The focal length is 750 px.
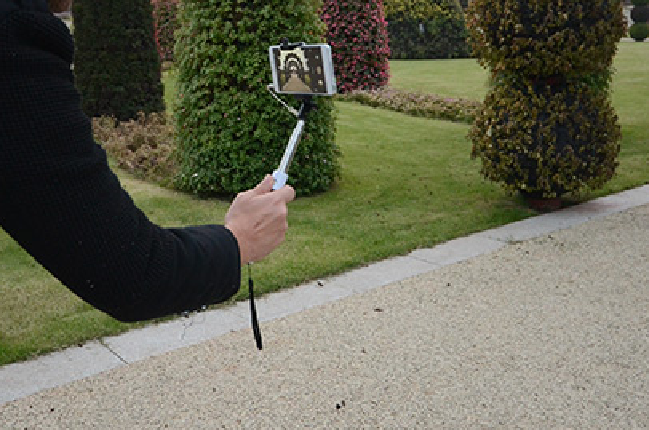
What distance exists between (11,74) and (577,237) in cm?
573

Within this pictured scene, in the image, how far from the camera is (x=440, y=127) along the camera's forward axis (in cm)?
1245

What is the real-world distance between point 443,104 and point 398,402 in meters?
10.9

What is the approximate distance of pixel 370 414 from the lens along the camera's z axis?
11.4ft

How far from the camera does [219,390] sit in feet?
12.1

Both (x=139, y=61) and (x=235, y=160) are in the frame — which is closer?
(x=235, y=160)

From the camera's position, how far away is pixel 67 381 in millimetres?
3779

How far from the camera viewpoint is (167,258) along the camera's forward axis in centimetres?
136

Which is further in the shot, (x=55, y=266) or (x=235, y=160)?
(x=235, y=160)

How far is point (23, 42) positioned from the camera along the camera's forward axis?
1.11 m

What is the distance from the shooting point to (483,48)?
670cm

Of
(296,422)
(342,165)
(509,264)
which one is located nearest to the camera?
(296,422)

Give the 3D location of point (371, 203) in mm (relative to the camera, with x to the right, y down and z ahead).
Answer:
(455, -118, 7296)

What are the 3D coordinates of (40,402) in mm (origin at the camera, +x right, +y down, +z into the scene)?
(-1326, 866, 3578)

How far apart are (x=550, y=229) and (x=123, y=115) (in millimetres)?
7232

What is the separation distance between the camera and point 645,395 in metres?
3.65

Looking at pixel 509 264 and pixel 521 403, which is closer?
pixel 521 403

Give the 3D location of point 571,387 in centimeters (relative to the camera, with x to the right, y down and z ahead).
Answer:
(119, 83, 374)

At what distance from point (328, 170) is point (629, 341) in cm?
403

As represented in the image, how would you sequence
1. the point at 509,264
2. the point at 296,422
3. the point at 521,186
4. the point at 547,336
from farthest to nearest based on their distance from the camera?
the point at 521,186 > the point at 509,264 > the point at 547,336 > the point at 296,422

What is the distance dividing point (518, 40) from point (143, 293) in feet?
18.7

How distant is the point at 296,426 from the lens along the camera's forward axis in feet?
11.1

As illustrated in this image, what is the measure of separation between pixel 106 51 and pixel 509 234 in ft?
23.9
